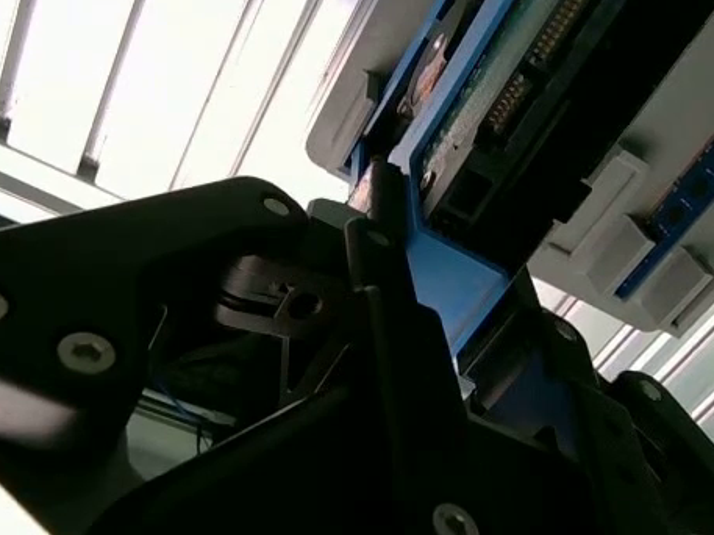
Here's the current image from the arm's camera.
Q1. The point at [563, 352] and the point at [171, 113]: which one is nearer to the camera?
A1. The point at [563, 352]

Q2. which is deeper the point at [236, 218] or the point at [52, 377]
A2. The point at [236, 218]

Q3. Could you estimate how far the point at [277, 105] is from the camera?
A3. 27.1 centimeters

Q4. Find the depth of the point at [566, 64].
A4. 11.2 centimeters

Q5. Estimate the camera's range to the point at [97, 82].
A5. 26.8 centimeters

